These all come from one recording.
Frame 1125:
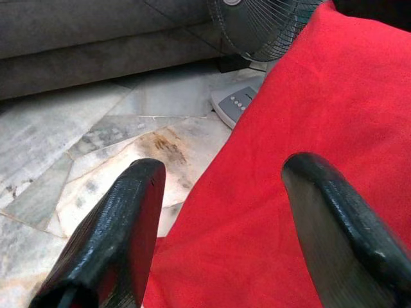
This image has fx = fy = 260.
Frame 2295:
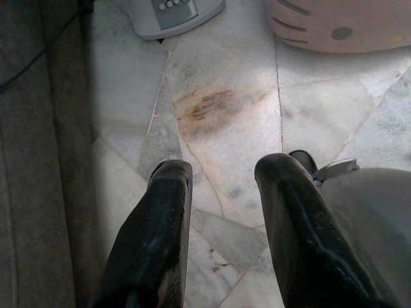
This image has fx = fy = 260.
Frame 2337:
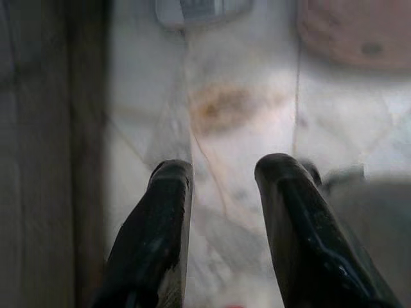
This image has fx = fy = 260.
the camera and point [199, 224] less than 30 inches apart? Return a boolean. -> true
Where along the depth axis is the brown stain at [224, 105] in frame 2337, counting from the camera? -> 24.6 inches
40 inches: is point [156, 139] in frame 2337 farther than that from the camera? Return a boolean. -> false
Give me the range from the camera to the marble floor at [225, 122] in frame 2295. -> 24.6 inches
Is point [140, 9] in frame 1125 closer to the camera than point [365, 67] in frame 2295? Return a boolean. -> false
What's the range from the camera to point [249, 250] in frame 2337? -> 24.7 inches
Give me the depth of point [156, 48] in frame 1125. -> 30.5 inches
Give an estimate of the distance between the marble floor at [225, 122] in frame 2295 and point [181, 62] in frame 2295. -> 7.3 inches
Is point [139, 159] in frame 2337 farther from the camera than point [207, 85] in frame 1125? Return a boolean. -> false
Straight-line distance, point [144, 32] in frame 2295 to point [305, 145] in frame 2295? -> 18.3 inches
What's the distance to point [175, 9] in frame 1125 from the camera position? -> 27.3 inches
